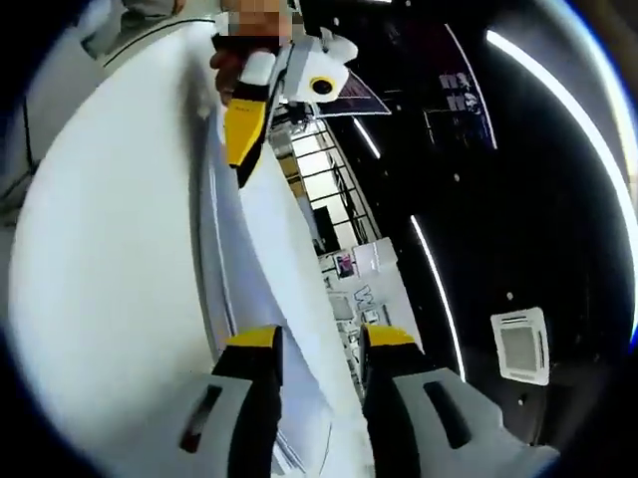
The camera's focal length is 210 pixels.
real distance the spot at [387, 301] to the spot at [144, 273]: 5.48 m.
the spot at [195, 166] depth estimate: 0.13 m.
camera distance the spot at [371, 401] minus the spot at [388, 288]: -5.03 m.
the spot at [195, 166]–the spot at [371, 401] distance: 0.18 m.
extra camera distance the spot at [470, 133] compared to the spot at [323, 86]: 0.39 m.
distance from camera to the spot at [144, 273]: 0.06 m.
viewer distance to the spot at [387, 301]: 4.98 m.
